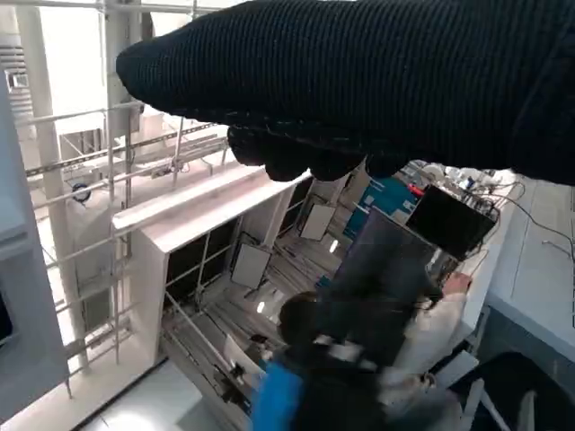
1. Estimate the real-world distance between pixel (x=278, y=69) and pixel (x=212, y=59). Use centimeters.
1.5
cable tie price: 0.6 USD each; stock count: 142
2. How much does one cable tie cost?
0.6 USD
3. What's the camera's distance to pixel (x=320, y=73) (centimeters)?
6.0
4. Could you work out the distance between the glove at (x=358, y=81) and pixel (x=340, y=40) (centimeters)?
0.7
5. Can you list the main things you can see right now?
Black ribbed glove, monitors, desks, cables, metal railings, people
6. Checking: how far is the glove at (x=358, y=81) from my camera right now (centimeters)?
5.8
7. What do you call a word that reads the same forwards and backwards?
A palindrome
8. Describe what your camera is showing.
A black ribbed glove fills the top of a tilted view of a bright indoor workspace with dark monitors, desks, cables, metal railings and a blurry figure in dark clothing.
